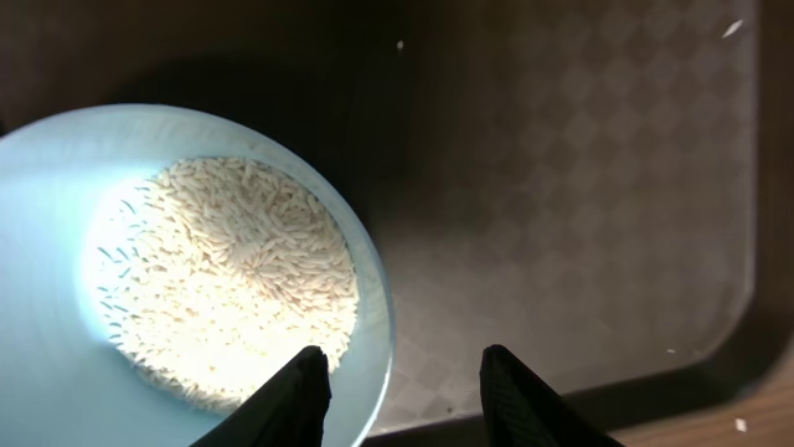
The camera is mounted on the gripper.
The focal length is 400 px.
1. To line the hand up with the light blue cup, how far left or right, and how far up or down? Measure in centimeters. No need to be exact.
left by 10 centimetres, then down by 3 centimetres
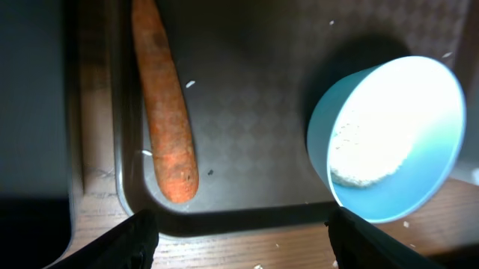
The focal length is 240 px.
2. To line the hand up with the rice-filled white bowl seen at (398, 100), how far left or right, and how far up or down? Measure in centimeters. No need to be exact.
right by 13 centimetres, then up by 1 centimetre
